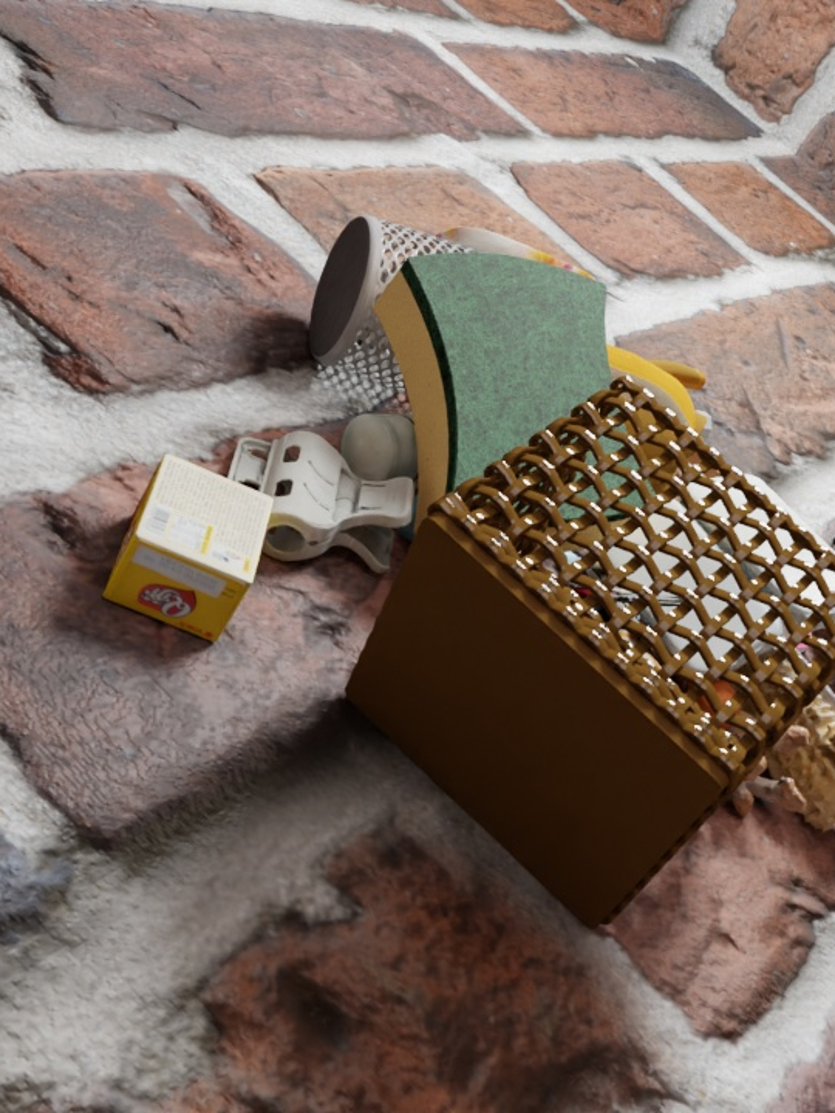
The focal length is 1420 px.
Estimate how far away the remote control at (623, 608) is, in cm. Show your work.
Edge pixels: (619, 577), (633, 646)
Real size parallel to the image plane ≈ 6.1 cm
Apparent size = sqrt((633 - 619)^2 + (646 - 577)^2) = 70 px
Depth = focal length * real size / apparent size = 1420 * 6.1 / 70 = 123.7 cm
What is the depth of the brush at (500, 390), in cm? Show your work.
Edge pixels: (424, 255), (424, 520)
Real size parallel to the image plane ≈ 22.5 cm
Apparent size = 520 - 255 = 265 px
Depth = focal length * real size / apparent size = 1420 * 22.5 / 265 = 120.6 cm
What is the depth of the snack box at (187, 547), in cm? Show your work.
Edge pixels: (221, 475), (161, 622)
Real size parallel to the image plane ≈ 11.0 cm
Apparent size = sqrt((221 - 161)^2 + (622 - 475)^2) = 159 px
Depth = focal length * real size / apparent size = 1420 * 11.0 / 159 = 98.2 cm
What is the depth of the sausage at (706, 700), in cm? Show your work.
Edge pixels: (638, 618), (736, 710)
Real size parallel to the image plane ≈ 11.5 cm
Apparent size = sqrt((736 - 638)^2 + (710 - 618)^2) = 134 px
Depth = focal length * real size / apparent size = 1420 * 11.5 / 134 = 121.9 cm
